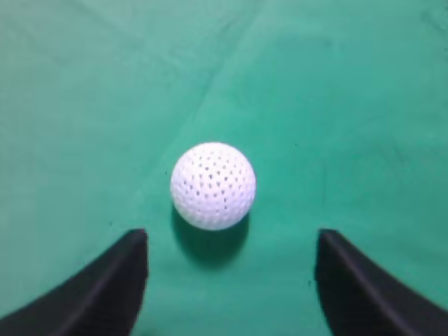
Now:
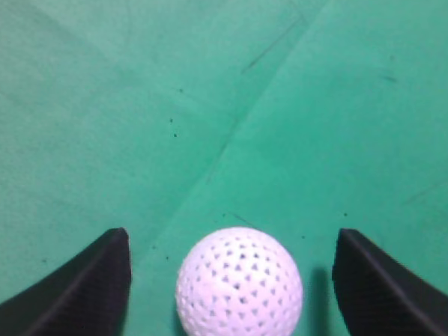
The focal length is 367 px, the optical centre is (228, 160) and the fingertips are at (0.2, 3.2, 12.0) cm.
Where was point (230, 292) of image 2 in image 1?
[202, 172]
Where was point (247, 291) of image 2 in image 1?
[214, 171]
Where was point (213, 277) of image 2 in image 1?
[192, 165]
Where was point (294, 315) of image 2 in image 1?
[248, 193]
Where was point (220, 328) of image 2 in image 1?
[197, 195]
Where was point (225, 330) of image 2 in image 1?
[200, 196]
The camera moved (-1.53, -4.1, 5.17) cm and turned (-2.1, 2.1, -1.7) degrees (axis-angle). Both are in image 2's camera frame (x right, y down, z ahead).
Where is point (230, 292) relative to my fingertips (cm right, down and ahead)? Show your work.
Same point in image 1: (202, 172)
Lens distortion: small
With the camera's turn undone = (202, 172) rotated by (2.1, -2.1, 1.7) degrees = (188, 158)
Disparity in y = 158 - 292 = -134 px
Pixels from centre = 158 - 160 = -2 px
Depth = (focal length · move down - pixels from centre · move ahead) / disparity = (367 · (-4.1) - (-2) · 5.17) / (-134) = (-1504.7 - (-10.34)) / (-134) = -1494.36 / (-134) = 11.2 cm
Right of the camera = (x - centre x) · depth / focal length = (230 - 228) · 11.2 / 367 = 0.1 cm
Down from the camera = (y - centre y) · depth / focal length = (292 - 160) · 11.2 / 367 = 4.0 cm
From the fingertips = (right, down, depth) - fingertips = (0.1, 4.0, 11.2) - (0.2, 3.2, 12.0) = (-0.1, 0.8, -0.8) cm
If I closed now, would that point be between the fingertips? yes
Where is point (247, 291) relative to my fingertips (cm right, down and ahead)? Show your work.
Same point in image 1: (214, 171)
Lens distortion: small
With the camera's turn undone = (214, 171) rotated by (2.1, -2.1, 1.7) degrees = (200, 157)
Disparity in y = 157 - 291 = -134 px
Pixels from centre = 157 - 160 = -3 px
Depth = (focal length · move down - pixels from centre · move ahead) / disparity = (367 · (-4.1) - (-3) · 5.17) / (-134) = (-1504.7 - (-15.51)) / (-134) = -1489.19 / (-134) = 11.1 cm
Right of the camera = (x - centre x) · depth / focal length = (247 - 228) · 11.1 / 367 = 0.6 cm
Down from the camera = (y - centre y) · depth / focal length = (291 - 160) · 11.1 / 367 = 4.0 cm
From the fingertips = (right, down, depth) - fingertips = (0.6, 4.0, 11.1) - (0.2, 3.2, 12.0) = (0.4, 0.8, -0.9) cm
If I closed now, would that point be between the fingertips? yes
